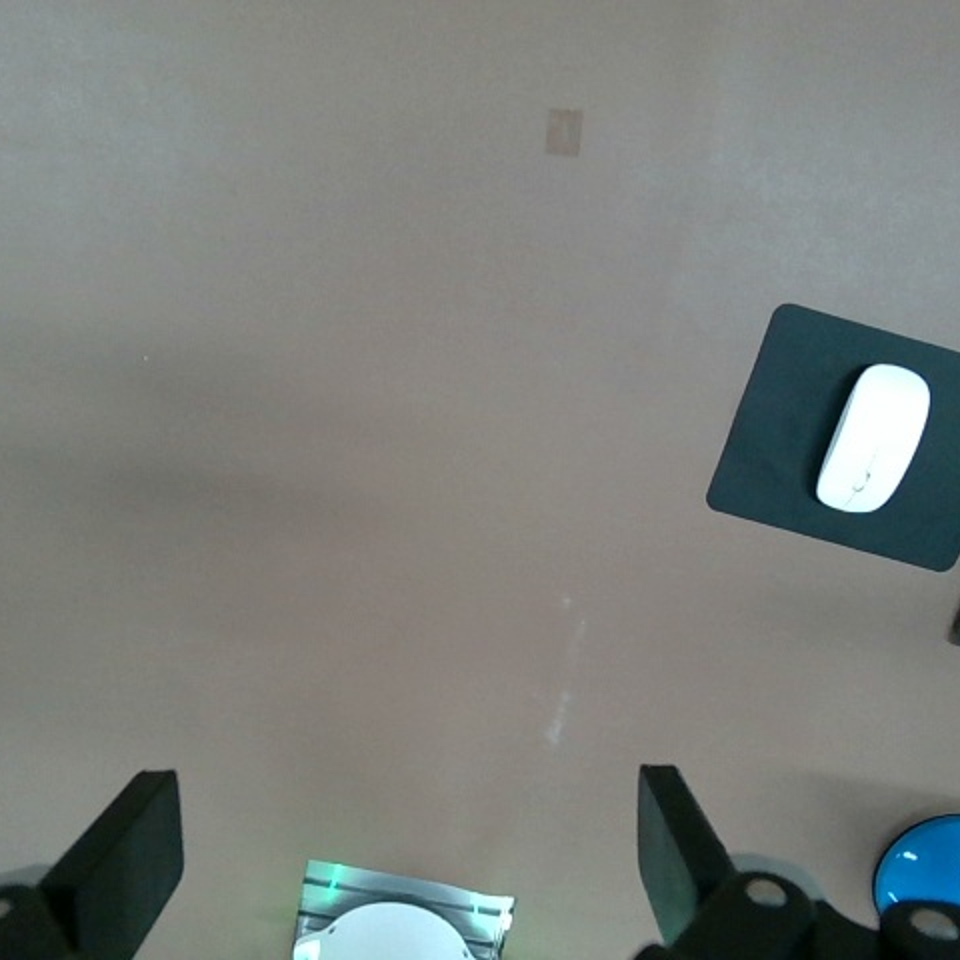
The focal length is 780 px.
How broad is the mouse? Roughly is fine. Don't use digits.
Six centimetres.
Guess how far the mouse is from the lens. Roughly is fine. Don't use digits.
Fifty-five centimetres.
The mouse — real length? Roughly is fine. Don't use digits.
Eleven centimetres.
